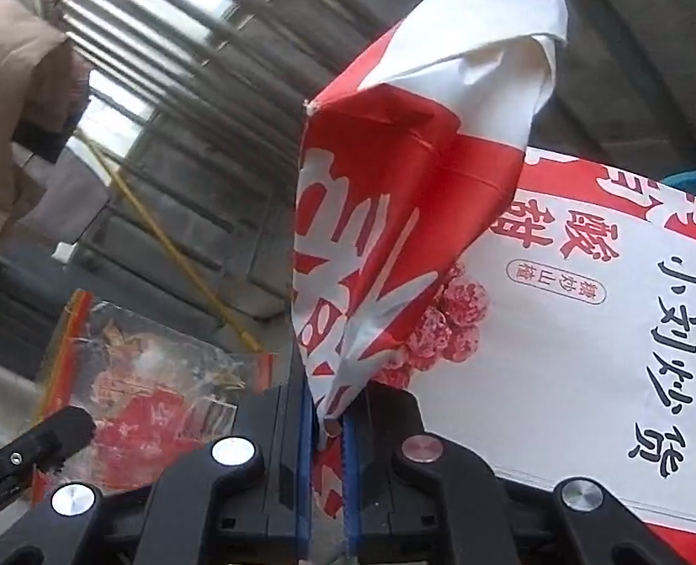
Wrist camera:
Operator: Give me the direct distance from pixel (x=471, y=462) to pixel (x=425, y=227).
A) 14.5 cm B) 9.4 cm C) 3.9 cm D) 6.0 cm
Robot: C
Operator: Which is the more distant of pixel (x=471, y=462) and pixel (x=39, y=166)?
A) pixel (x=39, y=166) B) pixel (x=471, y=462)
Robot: A
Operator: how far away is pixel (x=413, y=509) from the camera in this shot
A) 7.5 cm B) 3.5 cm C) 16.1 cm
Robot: A
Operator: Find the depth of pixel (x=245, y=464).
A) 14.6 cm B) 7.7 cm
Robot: B
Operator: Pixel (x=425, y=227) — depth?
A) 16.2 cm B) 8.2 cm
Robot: B
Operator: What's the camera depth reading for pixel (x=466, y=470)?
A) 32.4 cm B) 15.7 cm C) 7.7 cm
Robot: C
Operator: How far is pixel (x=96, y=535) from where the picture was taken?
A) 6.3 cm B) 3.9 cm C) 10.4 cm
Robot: A
